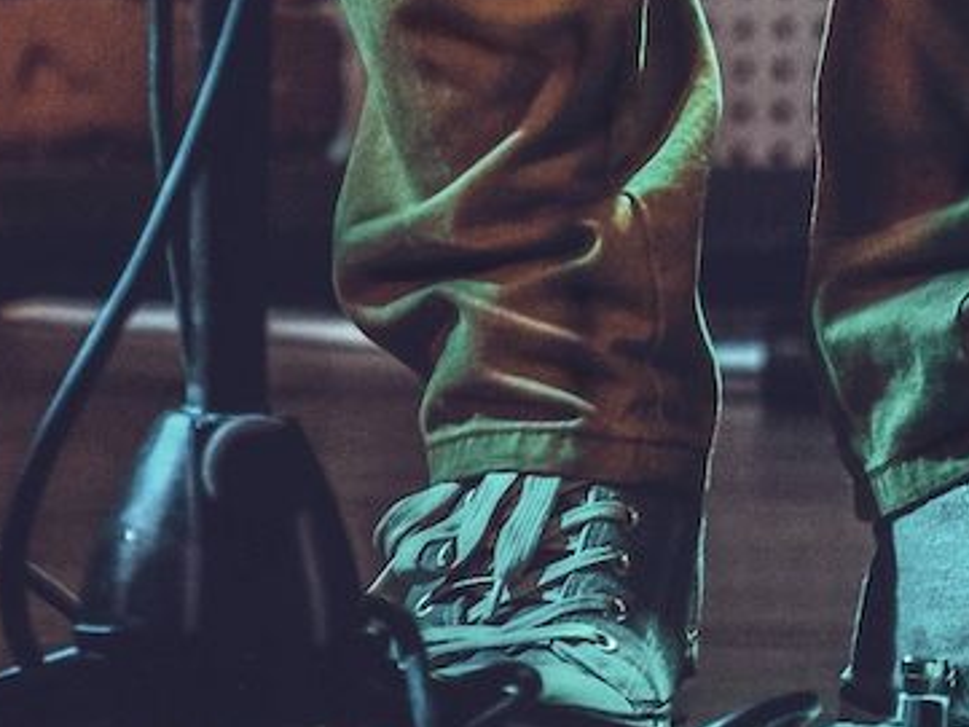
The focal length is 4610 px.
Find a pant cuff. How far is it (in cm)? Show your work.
Pixel: (570, 457)
Endpoints: (428, 449), (707, 468)
Size in pixels = √((707 - 428)² + (468 - 449)²) = 280 px
Actual size ≈ 11.5 cm
Depth = focal length · actual size / size in pixels = 4610 · 11.5 / 280 = 189.3 cm
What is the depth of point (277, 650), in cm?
150.4
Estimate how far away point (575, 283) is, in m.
1.914
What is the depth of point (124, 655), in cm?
151.2
